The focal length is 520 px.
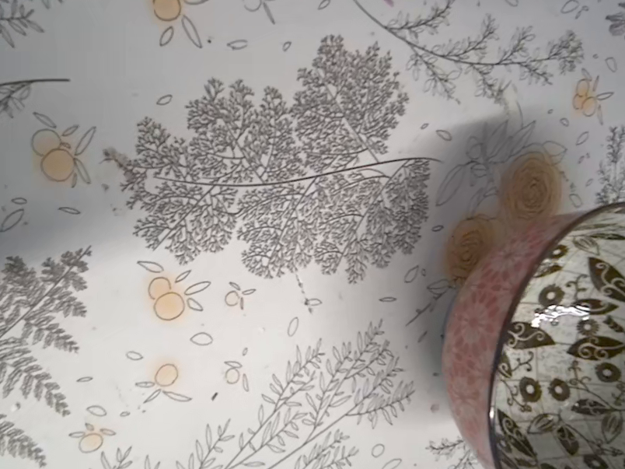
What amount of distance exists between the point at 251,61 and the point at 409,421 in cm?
16.4

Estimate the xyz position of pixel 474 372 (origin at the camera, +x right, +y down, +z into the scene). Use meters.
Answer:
(0.054, 0.045, 0.195)

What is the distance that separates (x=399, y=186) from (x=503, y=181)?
58mm

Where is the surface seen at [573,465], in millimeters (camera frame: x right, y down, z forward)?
(107, 92, 247)

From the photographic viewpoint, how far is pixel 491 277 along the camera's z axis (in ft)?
0.675

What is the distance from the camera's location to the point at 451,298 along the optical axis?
0.253 meters

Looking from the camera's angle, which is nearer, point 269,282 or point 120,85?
point 120,85

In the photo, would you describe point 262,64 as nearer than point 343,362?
Yes

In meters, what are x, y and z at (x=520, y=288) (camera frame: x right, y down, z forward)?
(0.066, 0.017, 0.189)

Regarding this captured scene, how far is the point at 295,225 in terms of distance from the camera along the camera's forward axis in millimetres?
206

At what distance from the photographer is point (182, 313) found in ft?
0.609

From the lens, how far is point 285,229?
204 mm

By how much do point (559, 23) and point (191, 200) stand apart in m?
0.190

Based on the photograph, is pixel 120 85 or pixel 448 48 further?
pixel 448 48

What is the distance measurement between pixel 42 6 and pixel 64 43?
1.2 centimetres

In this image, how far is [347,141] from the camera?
214 millimetres

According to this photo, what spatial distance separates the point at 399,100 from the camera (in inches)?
8.83

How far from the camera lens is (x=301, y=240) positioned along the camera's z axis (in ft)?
0.683

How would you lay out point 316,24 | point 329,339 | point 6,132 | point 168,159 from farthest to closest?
point 329,339 > point 316,24 > point 168,159 > point 6,132

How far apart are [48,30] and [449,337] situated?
17.7cm

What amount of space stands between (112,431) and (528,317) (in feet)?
0.630

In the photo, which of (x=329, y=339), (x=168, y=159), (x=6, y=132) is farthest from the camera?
(x=329, y=339)

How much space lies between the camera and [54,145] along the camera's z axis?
0.511ft
